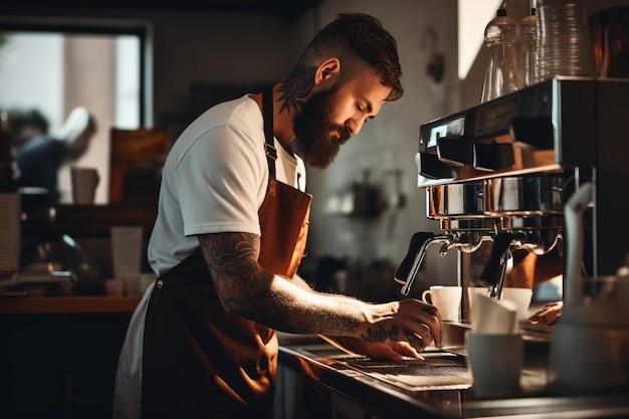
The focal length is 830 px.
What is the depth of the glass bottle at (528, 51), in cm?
164.7
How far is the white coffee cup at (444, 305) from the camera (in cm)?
175.9
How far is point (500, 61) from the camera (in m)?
1.680
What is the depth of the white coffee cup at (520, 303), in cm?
161.7
